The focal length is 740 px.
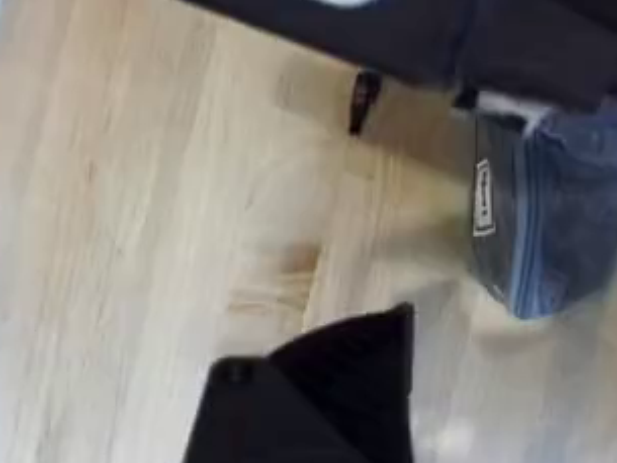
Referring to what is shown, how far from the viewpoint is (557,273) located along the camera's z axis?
320 mm

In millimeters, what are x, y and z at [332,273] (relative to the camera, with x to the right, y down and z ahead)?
(14, 24, 413)

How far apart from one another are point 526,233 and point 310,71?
0.174 meters

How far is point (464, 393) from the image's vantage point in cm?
38.5

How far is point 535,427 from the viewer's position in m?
0.373

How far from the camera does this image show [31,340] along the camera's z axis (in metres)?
0.467

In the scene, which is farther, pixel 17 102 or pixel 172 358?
pixel 17 102

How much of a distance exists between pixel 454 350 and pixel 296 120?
157mm

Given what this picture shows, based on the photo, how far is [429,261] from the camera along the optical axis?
0.397m

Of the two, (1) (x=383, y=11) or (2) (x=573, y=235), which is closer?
(1) (x=383, y=11)

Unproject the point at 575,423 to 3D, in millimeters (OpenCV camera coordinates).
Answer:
(140, 101, 367)

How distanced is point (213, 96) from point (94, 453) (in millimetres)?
221

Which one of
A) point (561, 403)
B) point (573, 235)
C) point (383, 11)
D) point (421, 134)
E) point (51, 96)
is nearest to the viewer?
point (383, 11)

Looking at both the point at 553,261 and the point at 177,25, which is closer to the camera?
the point at 553,261

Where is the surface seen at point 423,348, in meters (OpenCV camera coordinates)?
(0.063, 0.064, 0.393)

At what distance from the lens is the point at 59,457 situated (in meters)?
0.456

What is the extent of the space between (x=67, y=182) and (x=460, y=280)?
24.0cm

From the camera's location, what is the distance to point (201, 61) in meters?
0.446

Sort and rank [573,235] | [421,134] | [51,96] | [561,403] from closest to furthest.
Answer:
1. [573,235]
2. [561,403]
3. [421,134]
4. [51,96]

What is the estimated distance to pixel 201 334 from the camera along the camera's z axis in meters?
0.433

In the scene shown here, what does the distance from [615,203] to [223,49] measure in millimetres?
241

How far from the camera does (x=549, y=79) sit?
12.6cm

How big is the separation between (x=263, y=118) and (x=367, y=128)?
0.198 feet
